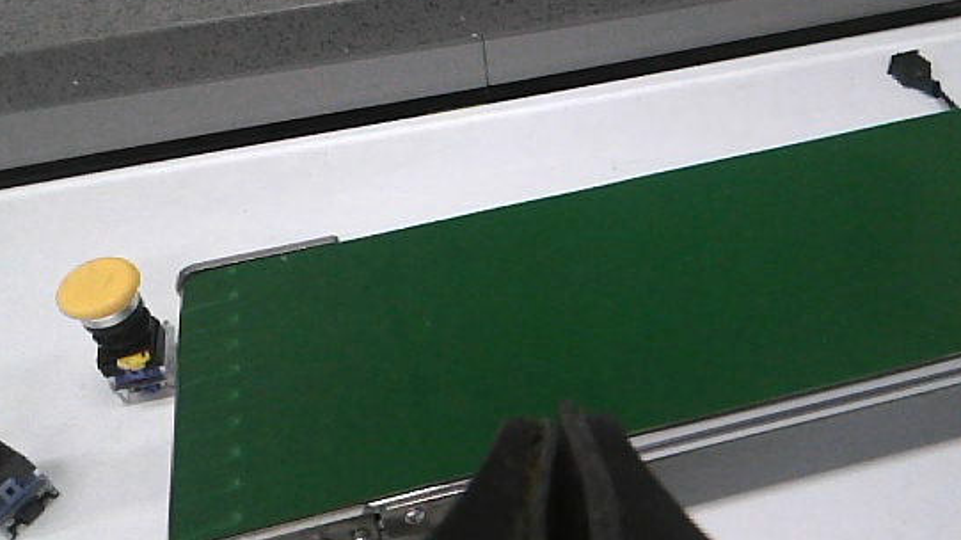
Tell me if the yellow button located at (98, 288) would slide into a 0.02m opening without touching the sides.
No

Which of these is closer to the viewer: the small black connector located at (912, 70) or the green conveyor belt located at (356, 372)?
The closer one is the green conveyor belt.

